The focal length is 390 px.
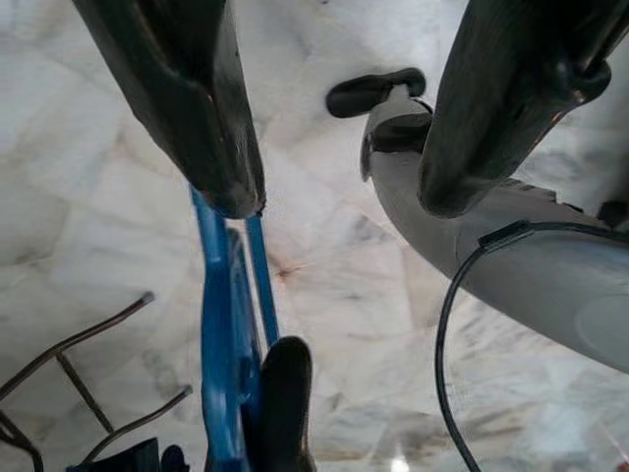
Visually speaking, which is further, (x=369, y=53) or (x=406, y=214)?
(x=369, y=53)

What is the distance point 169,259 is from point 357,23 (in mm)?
640

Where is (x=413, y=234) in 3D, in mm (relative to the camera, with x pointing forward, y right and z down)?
(322, 80, -4)

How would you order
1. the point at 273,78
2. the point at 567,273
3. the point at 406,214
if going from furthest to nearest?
the point at 273,78 → the point at 406,214 → the point at 567,273

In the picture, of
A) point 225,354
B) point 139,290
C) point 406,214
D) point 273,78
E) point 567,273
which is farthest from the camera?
point 139,290

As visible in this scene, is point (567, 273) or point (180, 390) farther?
point (180, 390)

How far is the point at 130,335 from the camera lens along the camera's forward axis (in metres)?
1.013

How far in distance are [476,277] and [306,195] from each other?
62.5 cm

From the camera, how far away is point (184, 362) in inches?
42.89

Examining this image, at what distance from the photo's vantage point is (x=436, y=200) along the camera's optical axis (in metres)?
0.103

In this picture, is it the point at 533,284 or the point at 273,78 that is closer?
the point at 533,284

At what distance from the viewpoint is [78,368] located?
1.048 m

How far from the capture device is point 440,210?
0.107 m

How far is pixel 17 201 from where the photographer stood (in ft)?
2.698

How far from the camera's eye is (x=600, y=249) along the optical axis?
0.218m

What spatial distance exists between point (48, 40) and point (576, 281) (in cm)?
81.9

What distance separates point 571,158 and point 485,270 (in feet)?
2.843

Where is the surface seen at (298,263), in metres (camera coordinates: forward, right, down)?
(0.963, -0.042, 0.059)

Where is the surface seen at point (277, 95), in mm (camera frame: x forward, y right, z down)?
(733, -71, -268)

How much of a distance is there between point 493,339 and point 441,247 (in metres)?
1.136

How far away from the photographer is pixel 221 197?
8.5cm

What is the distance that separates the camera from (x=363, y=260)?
98.7 cm

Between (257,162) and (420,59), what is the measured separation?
737 millimetres
